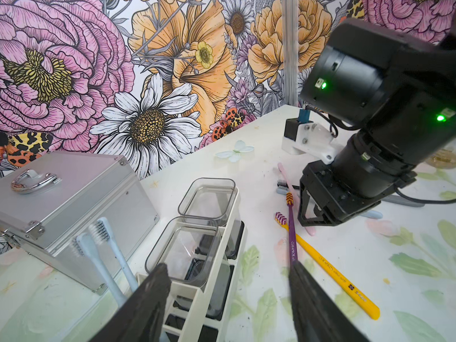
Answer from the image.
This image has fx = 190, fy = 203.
Q1. How much further along its pointing direction must the tool tip go to reach the level of the crossing yellow toothbrush? Round it.
A1. 0.08 m

Q2. From the camera's perspective on the wrist, up or down to point at the crossing yellow toothbrush?
A2. down

Q3. What advance is still needed to bring the fingertips level with the silver case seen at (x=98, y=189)? Round it.
A3. 0.19 m

